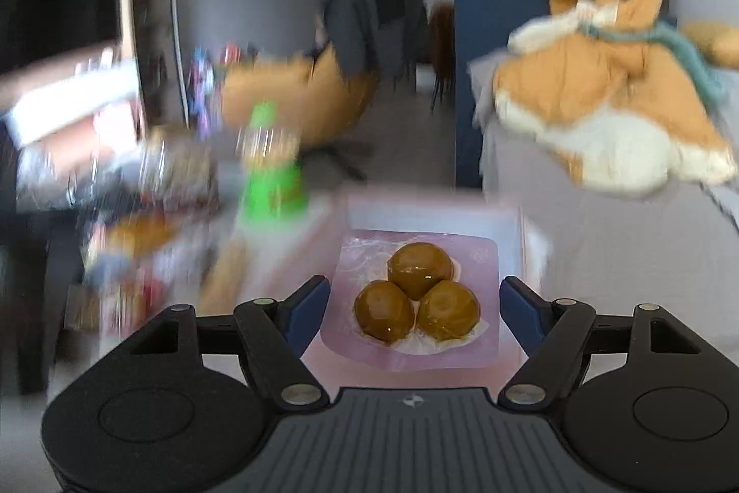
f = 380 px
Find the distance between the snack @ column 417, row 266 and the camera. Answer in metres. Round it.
0.14

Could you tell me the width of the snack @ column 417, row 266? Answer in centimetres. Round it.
2

